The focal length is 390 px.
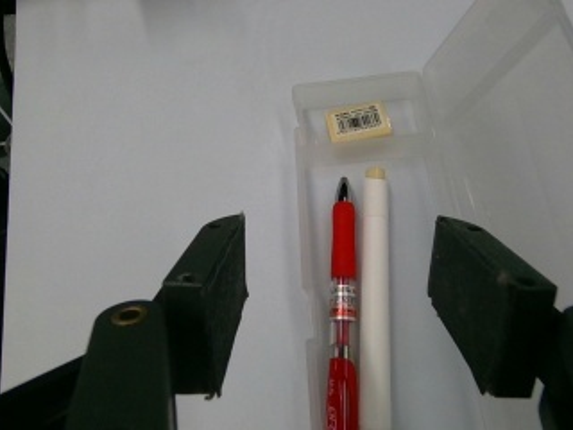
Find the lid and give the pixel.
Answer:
(538, 151)

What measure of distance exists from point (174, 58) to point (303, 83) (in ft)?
0.311

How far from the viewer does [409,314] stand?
0.578ft

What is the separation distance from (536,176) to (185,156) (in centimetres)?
17.9

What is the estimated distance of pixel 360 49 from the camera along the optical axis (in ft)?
0.818

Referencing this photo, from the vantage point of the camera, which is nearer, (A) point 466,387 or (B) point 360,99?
(A) point 466,387

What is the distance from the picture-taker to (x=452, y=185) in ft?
0.655

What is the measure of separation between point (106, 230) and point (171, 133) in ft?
0.226

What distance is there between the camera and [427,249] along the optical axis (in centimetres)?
18.8

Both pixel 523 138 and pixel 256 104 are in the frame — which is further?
pixel 256 104

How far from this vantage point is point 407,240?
0.625ft

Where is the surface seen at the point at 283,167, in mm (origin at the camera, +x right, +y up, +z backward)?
(-1, 27, -219)

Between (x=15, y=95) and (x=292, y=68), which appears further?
(x=15, y=95)

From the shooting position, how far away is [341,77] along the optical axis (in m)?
0.241

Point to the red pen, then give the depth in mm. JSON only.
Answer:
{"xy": [342, 305], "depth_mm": 170}

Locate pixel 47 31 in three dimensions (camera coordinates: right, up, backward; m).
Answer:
(-0.182, 0.140, -0.301)

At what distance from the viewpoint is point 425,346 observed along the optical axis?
0.169 m

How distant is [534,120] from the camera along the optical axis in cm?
14.1

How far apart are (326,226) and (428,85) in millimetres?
101
